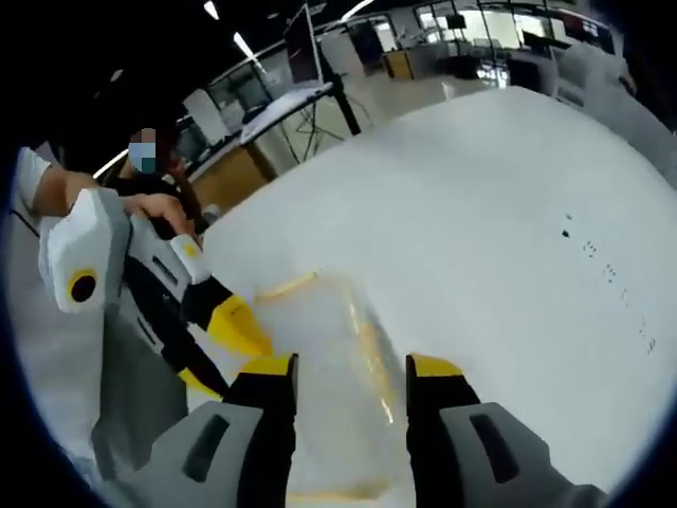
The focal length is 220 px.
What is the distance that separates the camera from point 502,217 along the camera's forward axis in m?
0.229

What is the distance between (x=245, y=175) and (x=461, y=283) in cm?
183.4

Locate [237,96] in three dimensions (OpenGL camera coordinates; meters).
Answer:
(-2.498, 3.656, -3.689)

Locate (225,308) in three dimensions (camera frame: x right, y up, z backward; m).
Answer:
(-0.064, -0.027, -0.105)

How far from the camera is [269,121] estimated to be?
46.4 cm

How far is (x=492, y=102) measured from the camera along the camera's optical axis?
43.0 cm

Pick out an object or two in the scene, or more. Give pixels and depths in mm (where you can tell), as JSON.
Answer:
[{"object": "container", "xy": [344, 392], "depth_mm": 188}, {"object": "person", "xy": [148, 180]}]

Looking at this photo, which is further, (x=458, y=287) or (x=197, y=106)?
(x=197, y=106)

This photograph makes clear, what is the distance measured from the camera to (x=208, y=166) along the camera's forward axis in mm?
1442

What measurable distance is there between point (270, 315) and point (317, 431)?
0.523ft

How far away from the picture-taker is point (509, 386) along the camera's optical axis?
0.132 m

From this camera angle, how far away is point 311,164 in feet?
1.647

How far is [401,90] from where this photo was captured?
3083mm

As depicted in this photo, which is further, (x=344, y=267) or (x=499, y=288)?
(x=344, y=267)

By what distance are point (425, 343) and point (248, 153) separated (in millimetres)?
1826

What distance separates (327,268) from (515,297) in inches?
8.87

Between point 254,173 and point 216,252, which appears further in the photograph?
point 254,173

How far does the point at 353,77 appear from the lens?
158.65 inches
